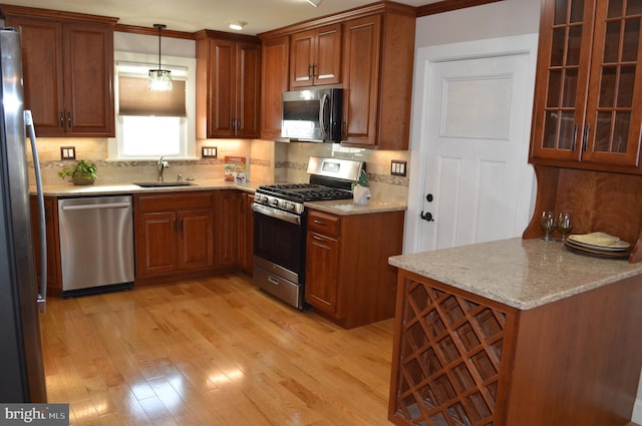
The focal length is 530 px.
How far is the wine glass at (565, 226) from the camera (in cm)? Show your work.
Endpoints: (564, 212), (564, 240)
Actual span: about 15.7 cm
Span in pixels = 240 - 212 = 28 px
Distance from the camera = focal length * actual span / span in pixels = 530 * 15.7 / 28 = 297.2 cm
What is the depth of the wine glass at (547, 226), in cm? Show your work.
Endpoints: (547, 210), (548, 241)
Actual span: about 17.3 cm
Span in pixels = sqrt((548 - 547)^2 + (241 - 210)^2) = 31 px
Distance from the camera = focal length * actual span / span in pixels = 530 * 17.3 / 31 = 295.8 cm
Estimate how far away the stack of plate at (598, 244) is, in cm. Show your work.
Endpoints: (566, 238), (630, 249)
Actual span: about 33.6 cm
Span in pixels = sqrt((630 - 566)^2 + (249 - 238)^2) = 65 px
Distance from the camera = focal length * actual span / span in pixels = 530 * 33.6 / 65 = 274.0 cm
